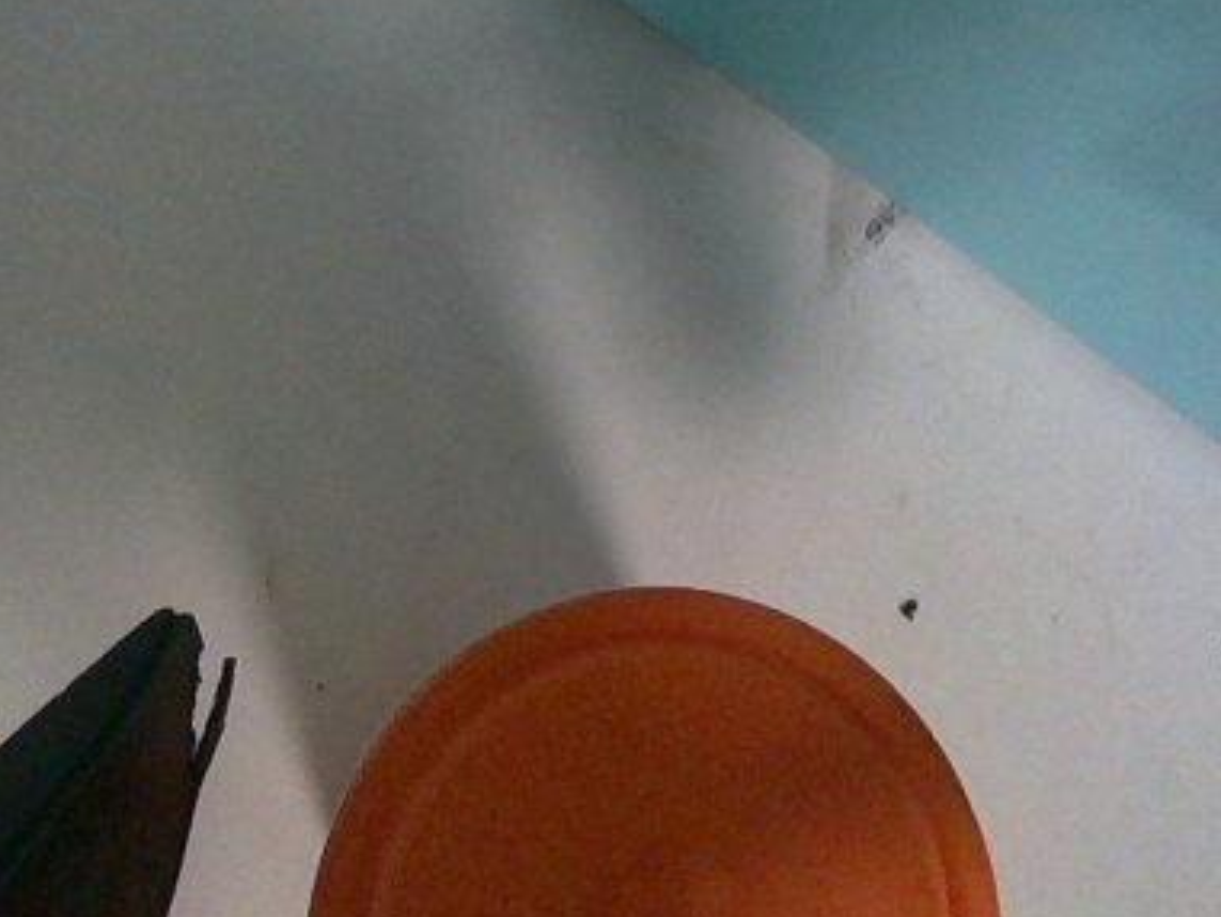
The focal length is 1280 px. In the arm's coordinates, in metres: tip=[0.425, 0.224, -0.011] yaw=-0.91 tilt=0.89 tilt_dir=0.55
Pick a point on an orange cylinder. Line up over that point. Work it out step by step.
Orange cylinder: at (655, 867)
Going straight down, the gripper lands at: (662, 622)
Error right in the picture ~ -0.004 m
Error up in the picture ~ -0.018 m
Picture right, in the arm's axes = (cos(yaw), sin(yaw)) = (cos(-0.91), sin(-0.91)) = (0.614, -0.790)
Picture up, in the arm's axes = (-sin(yaw), cos(yaw)) = (0.790, 0.614)
Move = error right * picture right + error up * picture up = -0.004 * (0.614, -0.790) + (-0.018) * (0.790, 0.614) = (-0.017, -0.008) m
Goal = tip + move = (0.425, 0.224) + (-0.017, -0.008) = (0.408, 0.216) m
Length of the move = sqrt((-0.017)**2 + (-0.008)**2) = 0.019 m
Lined up before the move (within 0.02 m)? 0.019 < 0.02, so yes
